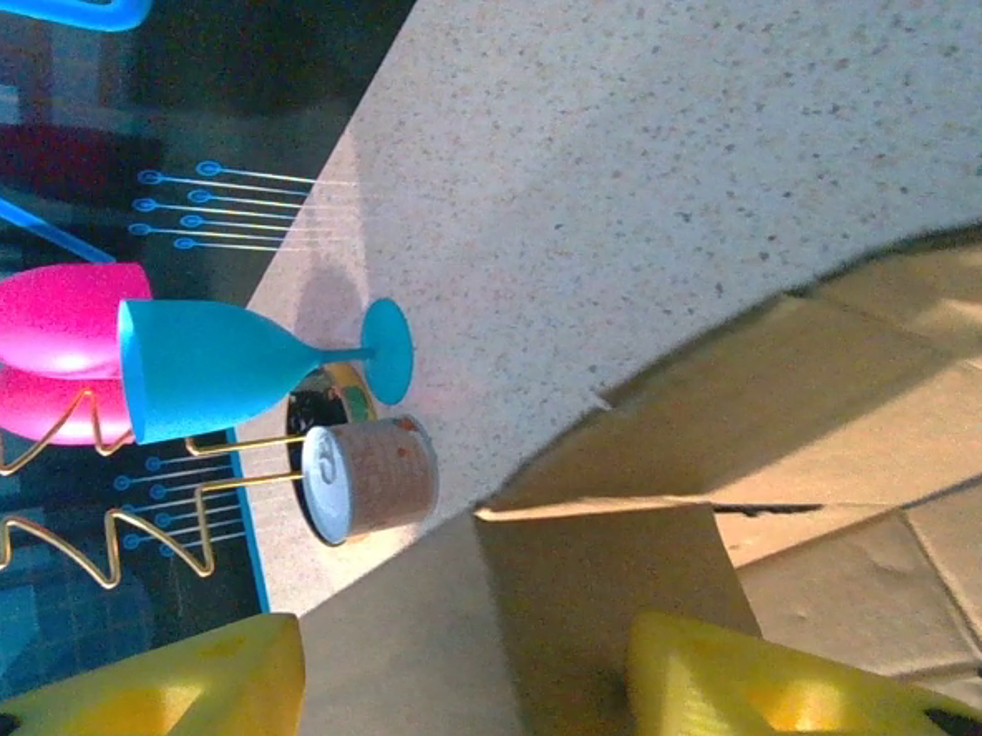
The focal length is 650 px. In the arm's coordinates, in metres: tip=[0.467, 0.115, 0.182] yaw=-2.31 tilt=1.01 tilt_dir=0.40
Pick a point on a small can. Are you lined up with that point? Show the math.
Small can: at (370, 481)
Going straight down, the gripper lands at: (934, 488)
Error right in the image ≈ -0.277 m
Error up in the image ≈ -0.040 m
Image right, in the arm's axes = (cos(yaw), sin(yaw)) = (cos(-2.31), sin(-2.31)) = (-0.674, -0.739)
Image up, in the arm's axes = (-sin(yaw), cos(yaw)) = (0.739, -0.674)
Move = error right * image right + error up * image up = -0.277 * (-0.674, -0.739) + (-0.040) * (0.739, -0.674) = (0.157, 0.232) m
Target = tip + move = (0.467, 0.115) + (0.157, 0.232) = (0.624, 0.347) m
Length of the move = sqrt(0.157^2 + 0.232^2) = 0.280 m
Lined up (within 0.02 m)? 0.280 >= 0.02, so no
